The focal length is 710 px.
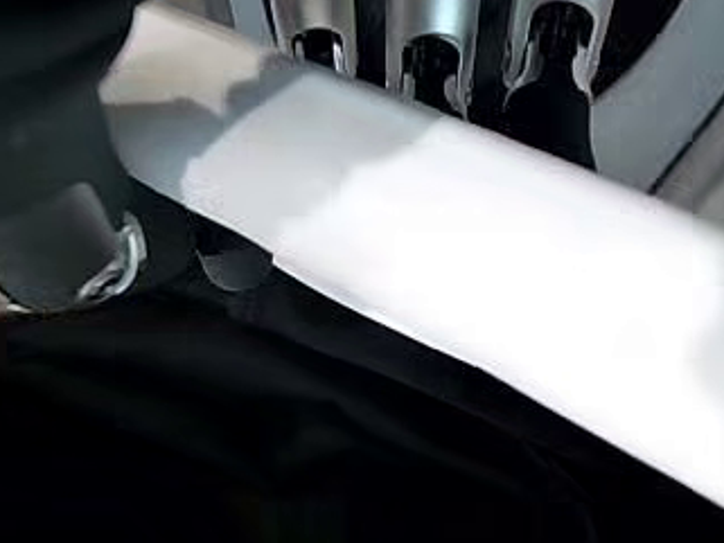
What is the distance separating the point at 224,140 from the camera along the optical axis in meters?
0.107

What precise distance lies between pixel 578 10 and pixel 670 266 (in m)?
0.052

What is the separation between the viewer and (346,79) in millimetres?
112

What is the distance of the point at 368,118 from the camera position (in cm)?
10.6

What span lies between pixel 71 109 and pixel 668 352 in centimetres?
7.6

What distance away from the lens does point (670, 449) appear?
0.291 ft

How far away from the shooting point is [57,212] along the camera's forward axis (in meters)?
0.090

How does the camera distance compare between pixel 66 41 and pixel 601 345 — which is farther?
pixel 601 345

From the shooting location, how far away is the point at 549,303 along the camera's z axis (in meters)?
0.092

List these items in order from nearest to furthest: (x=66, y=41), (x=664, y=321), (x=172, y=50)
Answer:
(x=66, y=41), (x=664, y=321), (x=172, y=50)

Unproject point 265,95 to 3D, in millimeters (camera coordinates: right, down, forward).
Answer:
(-15, -28, 109)

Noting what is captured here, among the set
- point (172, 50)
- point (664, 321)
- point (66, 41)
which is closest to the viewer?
point (66, 41)

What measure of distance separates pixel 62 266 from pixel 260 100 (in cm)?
3.8

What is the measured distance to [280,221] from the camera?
0.104 m

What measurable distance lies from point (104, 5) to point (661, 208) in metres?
0.075

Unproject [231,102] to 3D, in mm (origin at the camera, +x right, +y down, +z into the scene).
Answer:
(-20, -26, 109)

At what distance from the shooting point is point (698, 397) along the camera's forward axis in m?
0.086

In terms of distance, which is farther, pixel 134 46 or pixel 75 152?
pixel 134 46

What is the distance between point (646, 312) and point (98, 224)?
0.239 feet

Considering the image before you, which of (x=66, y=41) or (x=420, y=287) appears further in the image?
(x=420, y=287)

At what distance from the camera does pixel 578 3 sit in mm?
117

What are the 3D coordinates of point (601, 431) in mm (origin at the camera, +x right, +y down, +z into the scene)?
(30, 20, 93)

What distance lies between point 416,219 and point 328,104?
2.5 centimetres
